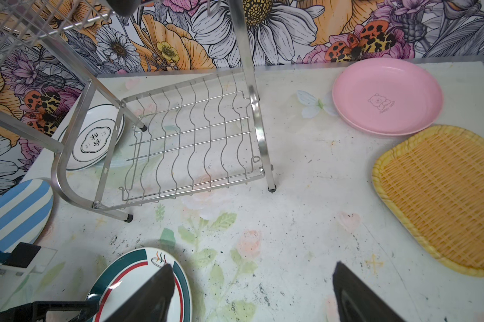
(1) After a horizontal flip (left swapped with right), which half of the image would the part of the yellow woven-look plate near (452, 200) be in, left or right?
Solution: left
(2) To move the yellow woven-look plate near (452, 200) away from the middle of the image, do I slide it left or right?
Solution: right
